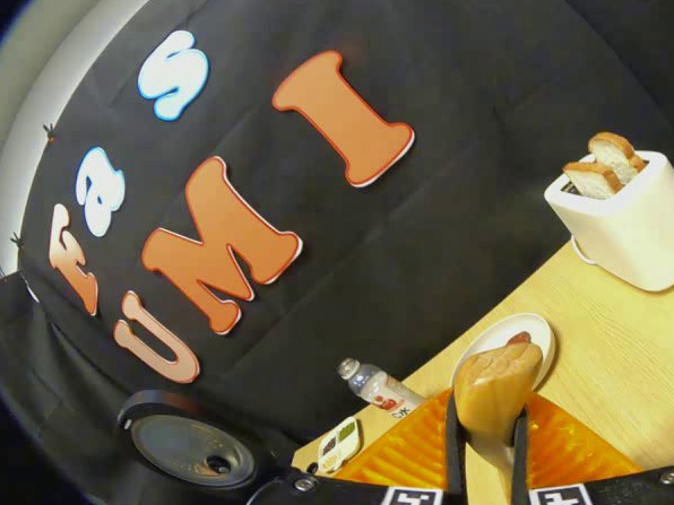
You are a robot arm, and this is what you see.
closer to camera (the little bottle near (x=376, y=386) vs the white toaster near (x=632, y=228)): The white toaster
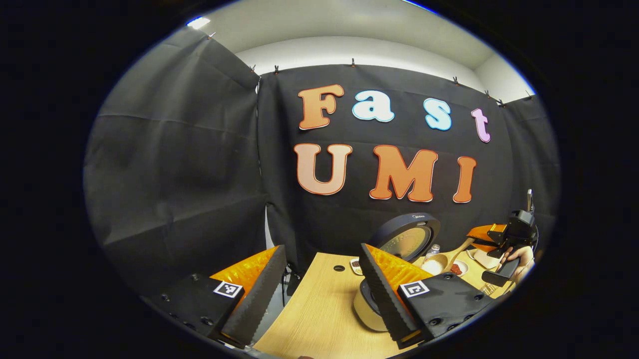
closer to camera (the surface at (x=197, y=108) vs the surface at (x=387, y=158)): The surface at (x=197, y=108)
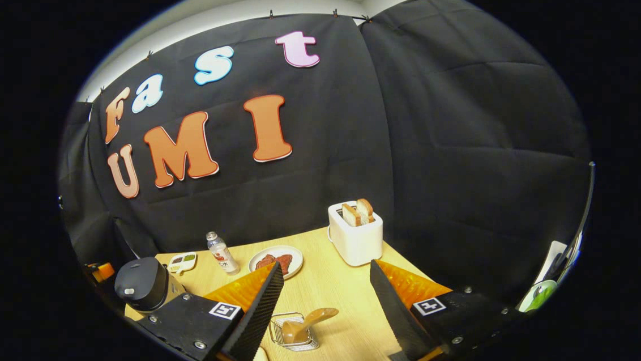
closer to camera (the surface at (x=324, y=221) vs the surface at (x=452, y=140)): The surface at (x=452, y=140)
